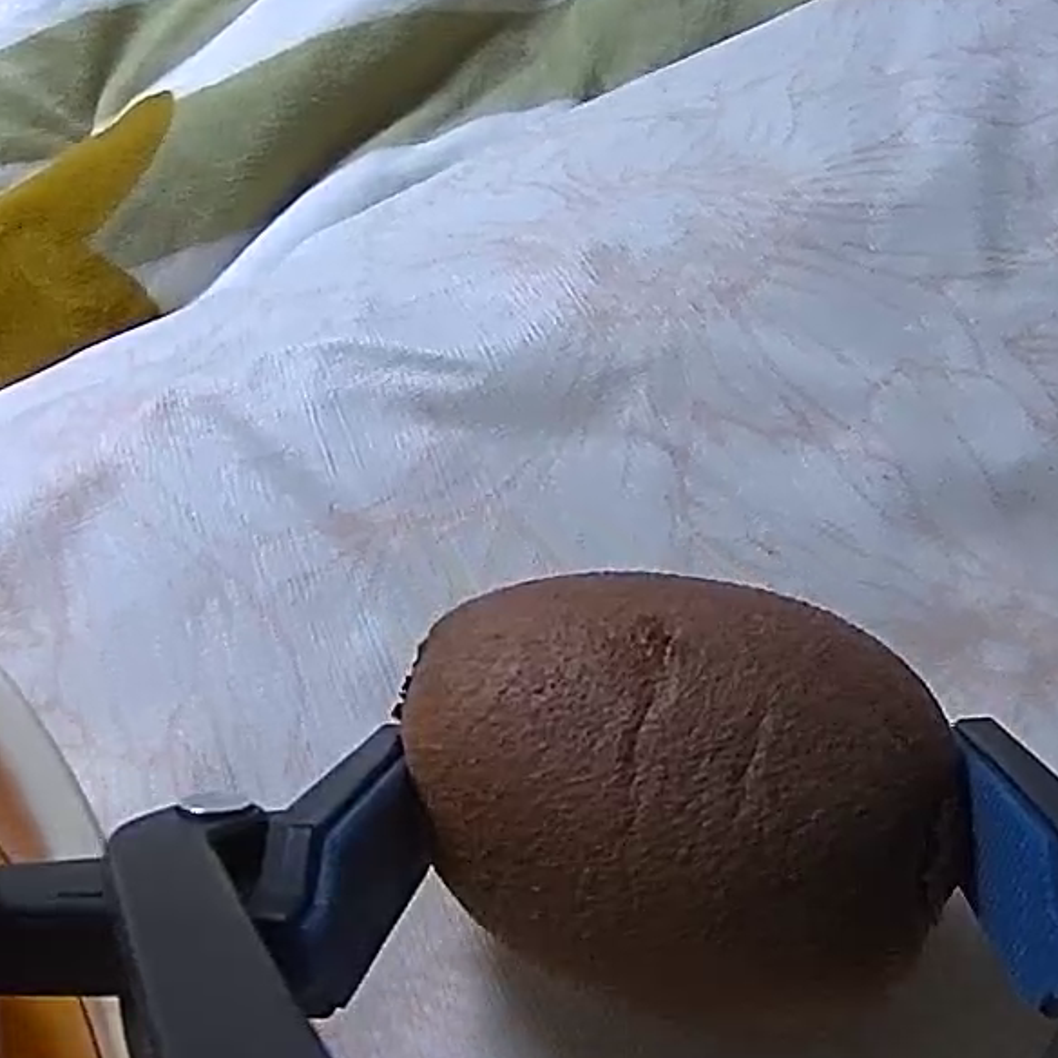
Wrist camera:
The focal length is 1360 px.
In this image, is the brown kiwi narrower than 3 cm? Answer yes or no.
No.

